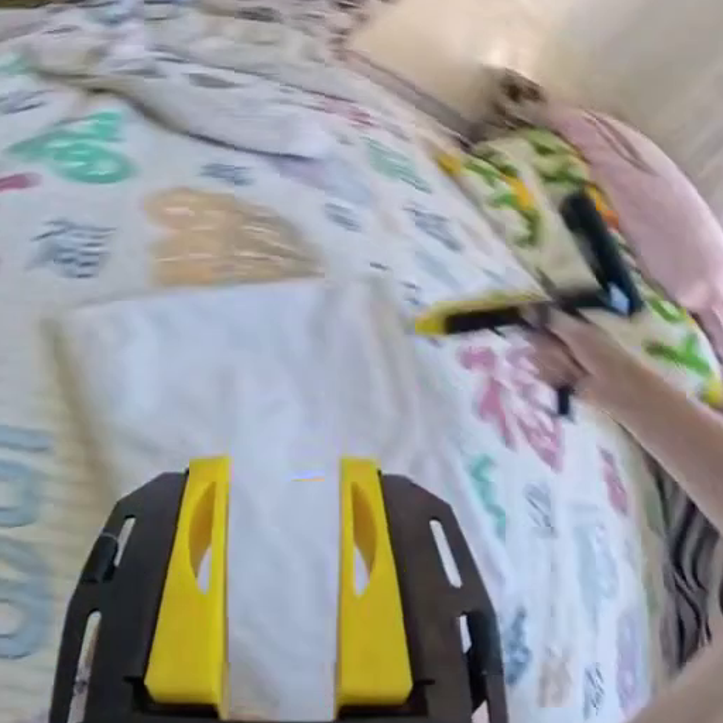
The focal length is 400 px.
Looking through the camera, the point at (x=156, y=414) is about 21.5 cm away.
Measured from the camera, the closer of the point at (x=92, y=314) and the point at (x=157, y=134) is the point at (x=92, y=314).
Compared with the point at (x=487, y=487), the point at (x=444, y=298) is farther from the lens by 15.0 cm.
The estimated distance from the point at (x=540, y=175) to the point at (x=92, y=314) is 110.9 cm.
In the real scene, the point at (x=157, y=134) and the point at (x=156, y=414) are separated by 38.3 cm, point to point.
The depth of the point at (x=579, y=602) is 36.5 cm.
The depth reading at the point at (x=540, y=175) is 98.2 cm.
